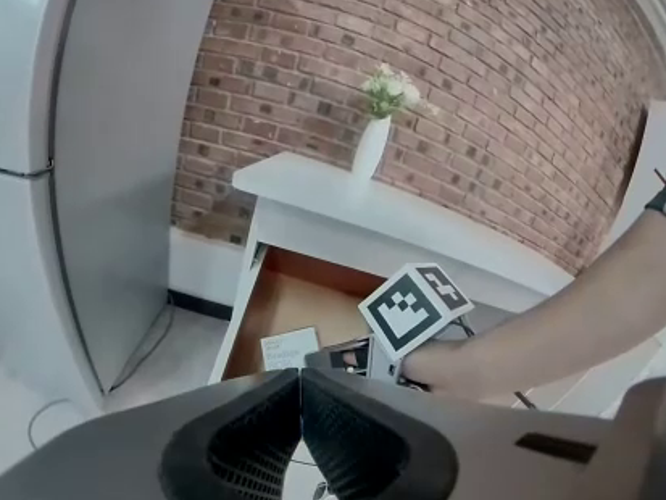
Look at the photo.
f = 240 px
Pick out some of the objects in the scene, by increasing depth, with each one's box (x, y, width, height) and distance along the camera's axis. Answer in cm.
white cabinet: [211, 153, 360, 229]; 32.4 cm
white paper card: [261, 327, 58, 44]; 33.0 cm
open wooden drawer: [211, 245, 173, 137]; 46.0 cm
white flower bouquet: [361, 63, 60, 56]; 53.9 cm
white vase: [352, 116, 38, 63]; 66.8 cm

